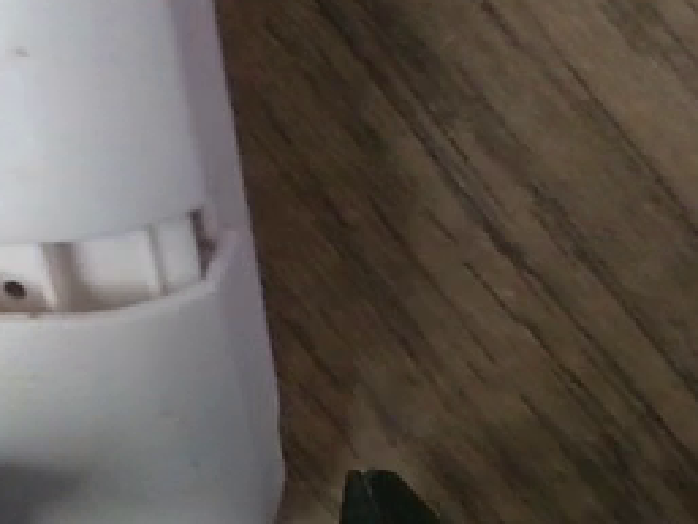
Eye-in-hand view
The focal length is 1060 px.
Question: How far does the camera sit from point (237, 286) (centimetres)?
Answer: ~9.1 centimetres

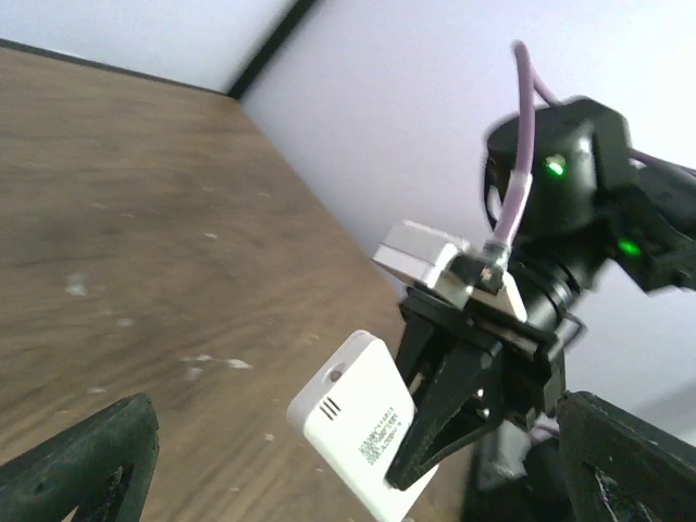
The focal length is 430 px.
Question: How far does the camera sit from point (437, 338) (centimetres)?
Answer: ~24.5 centimetres

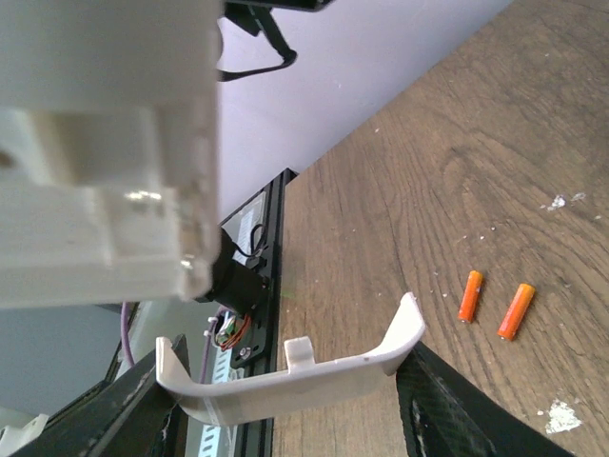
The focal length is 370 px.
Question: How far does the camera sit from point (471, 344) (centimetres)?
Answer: ~28.3 centimetres

